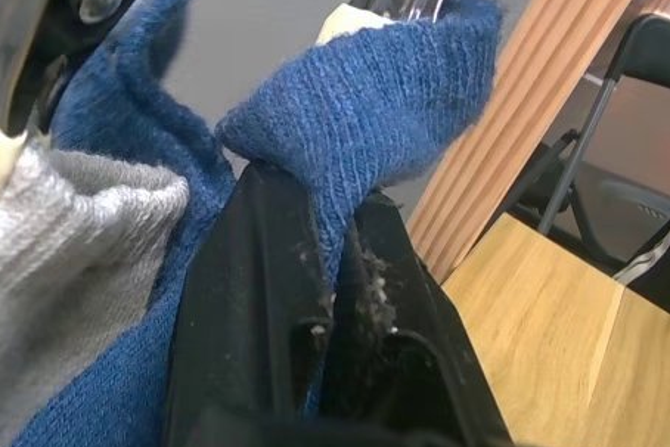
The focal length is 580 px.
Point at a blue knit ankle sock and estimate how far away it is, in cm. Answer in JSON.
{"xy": [360, 112], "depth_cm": 7.7}
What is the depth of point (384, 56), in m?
0.08
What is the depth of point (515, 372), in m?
0.32
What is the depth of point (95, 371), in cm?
7.0
